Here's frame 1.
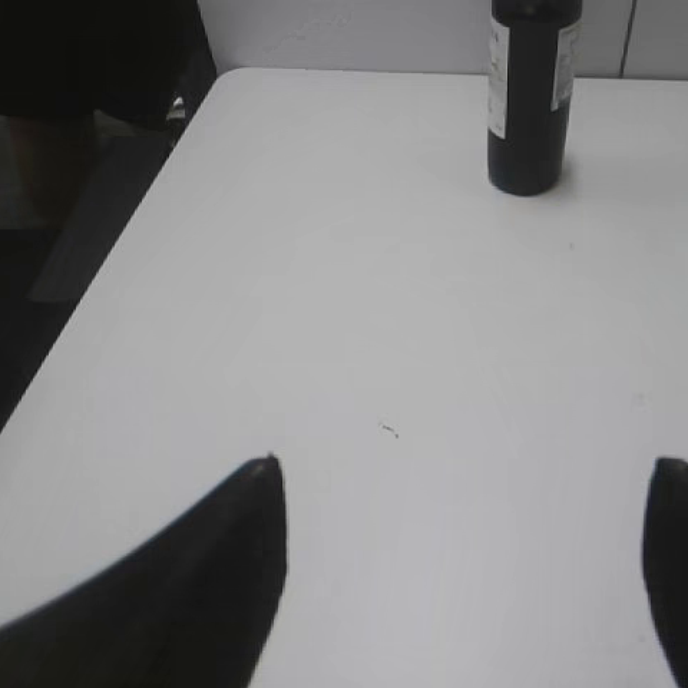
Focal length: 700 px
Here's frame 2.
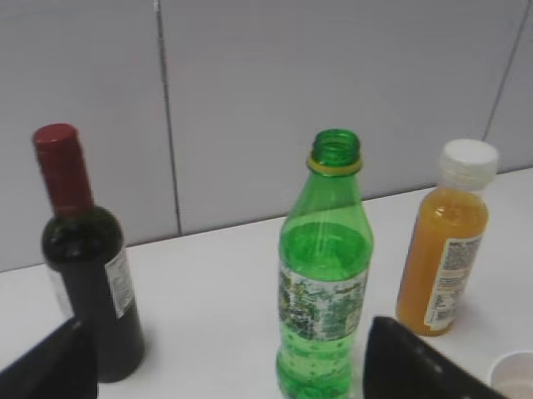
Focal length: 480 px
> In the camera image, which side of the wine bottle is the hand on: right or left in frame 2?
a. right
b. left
a
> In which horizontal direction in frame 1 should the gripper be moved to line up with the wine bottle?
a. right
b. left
a
